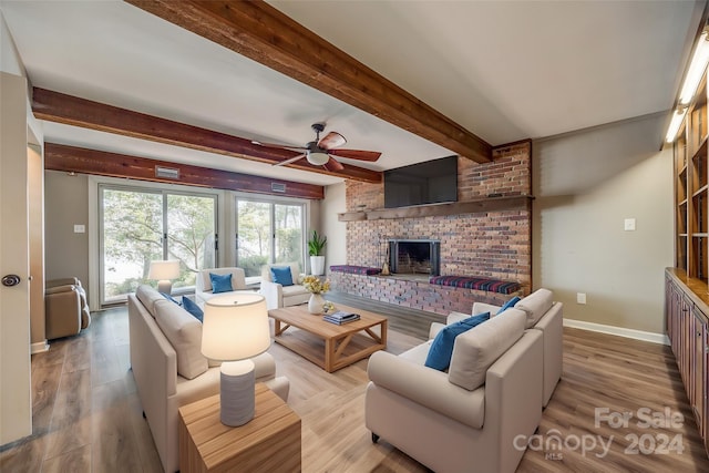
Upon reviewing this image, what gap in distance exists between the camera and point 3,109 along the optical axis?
1.68 metres

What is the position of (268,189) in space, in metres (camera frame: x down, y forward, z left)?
(-1.00, 6.19, 1.84)

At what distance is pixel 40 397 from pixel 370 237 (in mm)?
4916

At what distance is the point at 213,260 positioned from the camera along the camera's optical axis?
5770 mm

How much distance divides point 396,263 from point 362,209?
138 cm

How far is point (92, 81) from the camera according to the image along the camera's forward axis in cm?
237

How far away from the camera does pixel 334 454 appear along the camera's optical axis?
166 cm

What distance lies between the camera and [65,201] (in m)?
4.40

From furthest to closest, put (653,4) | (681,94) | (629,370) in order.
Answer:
(629,370) > (681,94) > (653,4)

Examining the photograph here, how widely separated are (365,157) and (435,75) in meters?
1.27

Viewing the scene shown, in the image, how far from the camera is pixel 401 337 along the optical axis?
11.3 feet

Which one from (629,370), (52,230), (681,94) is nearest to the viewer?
(681,94)

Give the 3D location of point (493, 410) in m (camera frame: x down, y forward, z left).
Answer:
(0.76, 1.27, -0.61)

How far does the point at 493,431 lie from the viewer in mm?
1273

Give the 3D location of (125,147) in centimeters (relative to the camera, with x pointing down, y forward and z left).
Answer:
(-128, 415, 329)

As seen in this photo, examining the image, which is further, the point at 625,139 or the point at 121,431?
the point at 625,139

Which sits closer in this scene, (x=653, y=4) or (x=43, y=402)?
(x=653, y=4)

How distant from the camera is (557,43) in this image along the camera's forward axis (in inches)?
76.7

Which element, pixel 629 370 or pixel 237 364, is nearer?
pixel 237 364

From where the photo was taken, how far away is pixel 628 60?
215 cm

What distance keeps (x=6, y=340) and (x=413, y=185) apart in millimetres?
4920

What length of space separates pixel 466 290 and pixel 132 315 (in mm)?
3864

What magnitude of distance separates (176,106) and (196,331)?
2.36 m
